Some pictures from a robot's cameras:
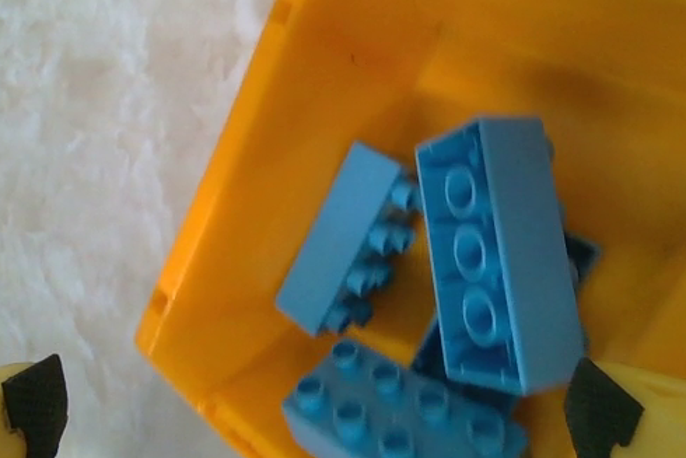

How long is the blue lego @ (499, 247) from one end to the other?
6.6 cm
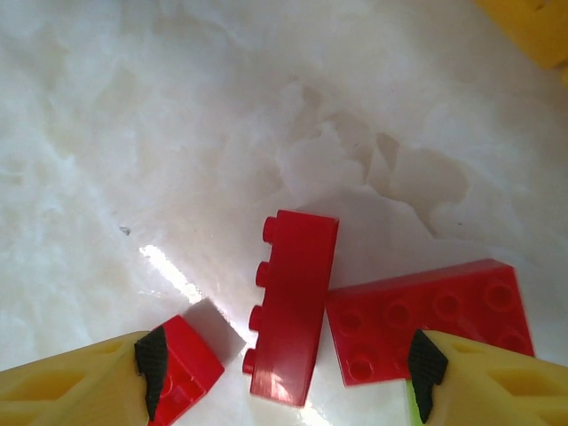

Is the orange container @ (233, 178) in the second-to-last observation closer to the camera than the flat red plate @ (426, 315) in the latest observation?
no
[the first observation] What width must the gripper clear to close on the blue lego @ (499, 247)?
3.4 cm
